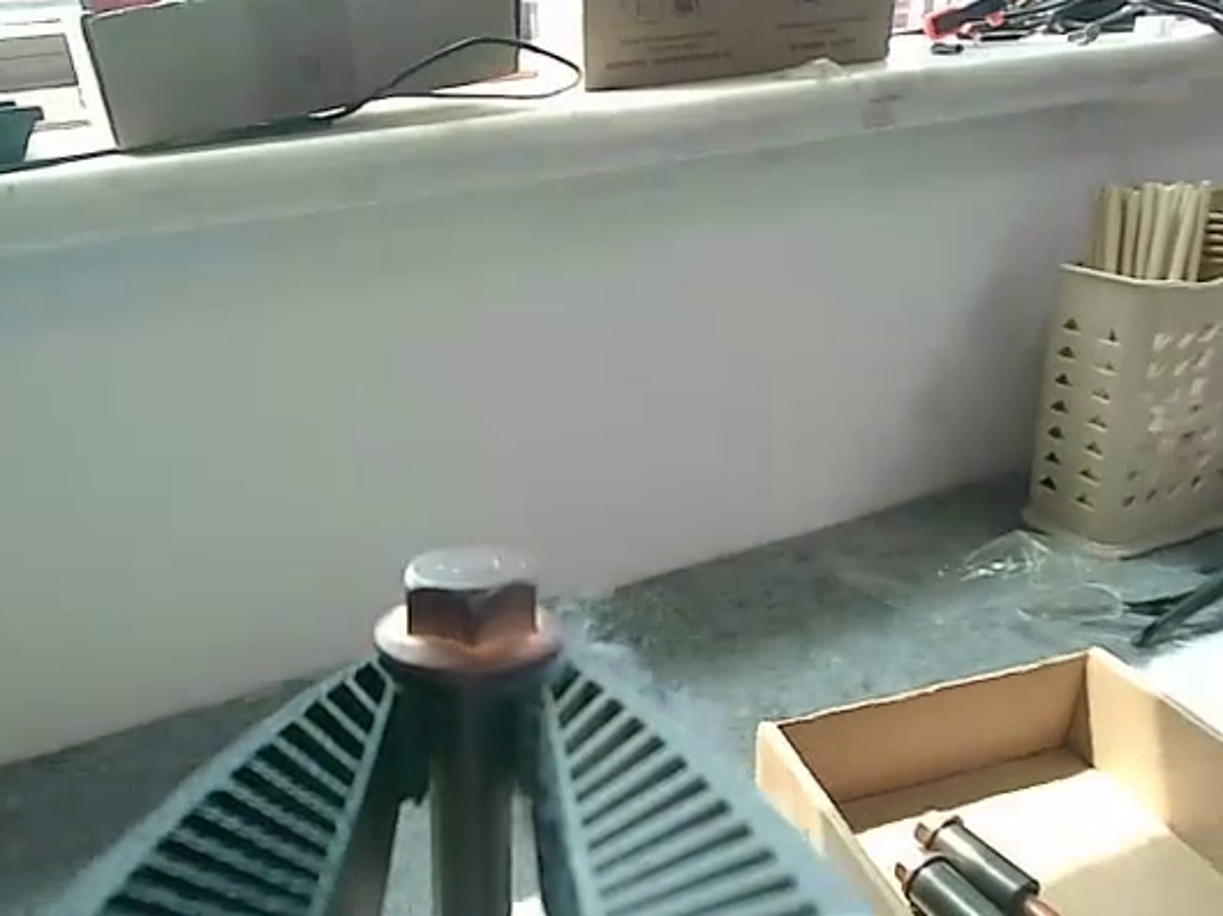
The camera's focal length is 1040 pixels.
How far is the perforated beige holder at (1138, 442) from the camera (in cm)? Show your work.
Real span ≈ 15.4 cm
Edge pixels: (1132, 554), (1139, 281)
Span in pixels = √((1139 − 1132)² + (554 − 281)²) = 273 px
Distance from the camera = focal length × real span ÷ span in pixels = 1040 × 15.4 ÷ 273 = 58.7 cm
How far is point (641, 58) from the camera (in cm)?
55.3
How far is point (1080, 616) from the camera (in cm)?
53.2
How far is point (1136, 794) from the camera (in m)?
0.416
